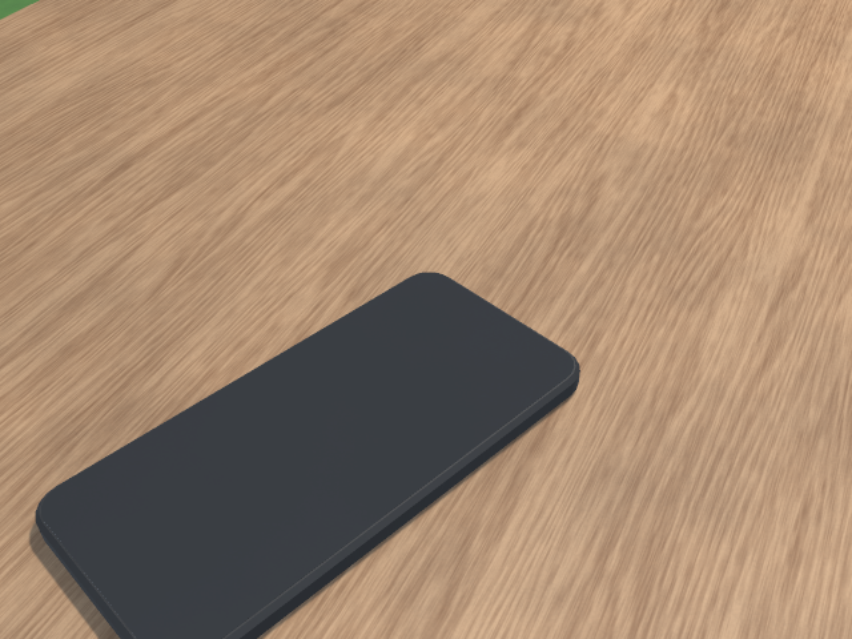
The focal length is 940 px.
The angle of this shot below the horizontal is 41°.
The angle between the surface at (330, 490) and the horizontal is 0°.
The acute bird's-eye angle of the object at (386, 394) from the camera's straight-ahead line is 47°.
